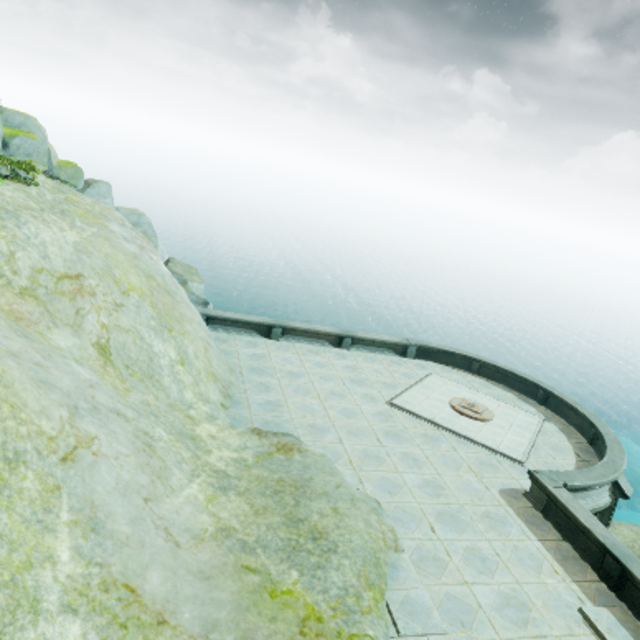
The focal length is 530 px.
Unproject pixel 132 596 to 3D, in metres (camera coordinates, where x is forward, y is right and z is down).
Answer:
(10.00, -3.11, 4.56)

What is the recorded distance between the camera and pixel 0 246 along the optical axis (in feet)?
48.6

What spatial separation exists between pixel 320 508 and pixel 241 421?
207 inches

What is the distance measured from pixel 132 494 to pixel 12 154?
17988 mm

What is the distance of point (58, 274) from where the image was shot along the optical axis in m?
15.7

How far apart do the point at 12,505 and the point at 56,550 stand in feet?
3.43

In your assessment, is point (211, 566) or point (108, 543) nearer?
point (108, 543)

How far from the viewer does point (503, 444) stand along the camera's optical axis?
21010 mm

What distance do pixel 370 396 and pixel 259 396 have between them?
194 inches

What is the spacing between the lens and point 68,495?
1075 centimetres

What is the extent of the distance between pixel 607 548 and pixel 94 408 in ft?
44.4

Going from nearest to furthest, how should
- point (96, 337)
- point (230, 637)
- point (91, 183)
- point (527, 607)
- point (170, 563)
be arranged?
1. point (230, 637)
2. point (170, 563)
3. point (527, 607)
4. point (96, 337)
5. point (91, 183)

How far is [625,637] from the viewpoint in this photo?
41.8 feet

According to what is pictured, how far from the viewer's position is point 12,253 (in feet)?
49.1

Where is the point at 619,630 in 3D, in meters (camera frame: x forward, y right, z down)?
(12.91, 6.99, 7.05)

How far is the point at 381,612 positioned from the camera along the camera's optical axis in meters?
11.9

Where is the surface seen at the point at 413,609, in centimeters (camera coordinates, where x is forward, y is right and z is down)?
(1216, 206, 603)

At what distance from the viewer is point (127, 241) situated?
20.9 m

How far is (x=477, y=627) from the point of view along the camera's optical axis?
12301mm

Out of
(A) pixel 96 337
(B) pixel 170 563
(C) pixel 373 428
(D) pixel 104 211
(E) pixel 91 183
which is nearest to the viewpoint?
(B) pixel 170 563

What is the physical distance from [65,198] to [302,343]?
12473 mm

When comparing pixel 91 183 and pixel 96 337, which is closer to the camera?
pixel 96 337

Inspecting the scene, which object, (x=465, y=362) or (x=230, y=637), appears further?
(x=465, y=362)
